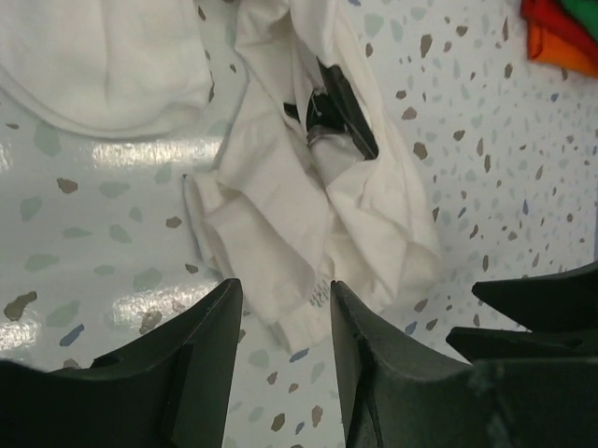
How far off is the spot at pixel x=22, y=37 from whoever took this picture?
A) 59mm B) 198mm C) 363mm D) 108mm
B

What's the range from the camera to the spot at pixel x=286, y=169?
A) 163mm B) 249mm C) 381mm
B

So how far away from us is the spot at pixel x=392, y=174 in this picture?
A) 145mm B) 524mm C) 275mm
C

whats closer to the camera the spot at pixel x=574, y=22 or the spot at pixel x=0, y=133
A) the spot at pixel x=574, y=22 B) the spot at pixel x=0, y=133
B

Camera-to-spot at pixel x=267, y=170 range?
A) 57mm B) 243mm C) 503mm D) 118mm
B

Estimate the distance between the camera and the spot at pixel x=325, y=406.
A) 591mm B) 334mm
B

Give me the direct distance from the spot at pixel x=0, y=133 to the spot at pixel x=392, y=174.
A) 69mm B) 246mm C) 130mm D) 36mm
B

